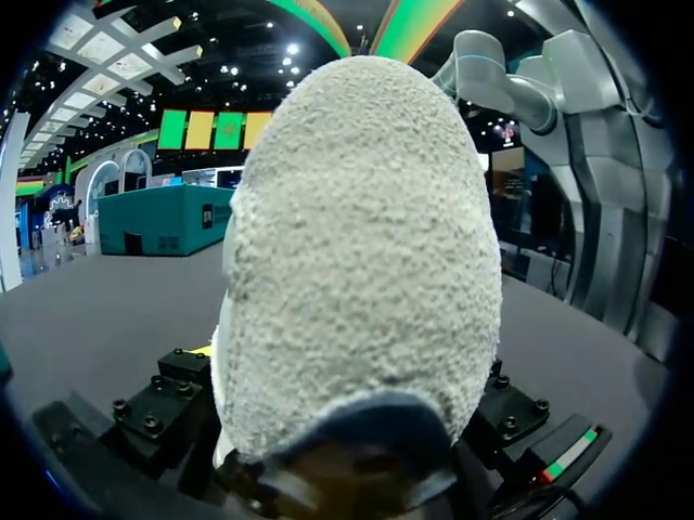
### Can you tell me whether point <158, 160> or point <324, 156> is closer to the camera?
Point <324, 156>

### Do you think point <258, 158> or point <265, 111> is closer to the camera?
Point <258, 158>

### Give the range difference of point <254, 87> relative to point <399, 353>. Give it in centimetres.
Approx. 410 cm

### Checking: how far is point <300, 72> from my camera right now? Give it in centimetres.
Approx. 422 cm

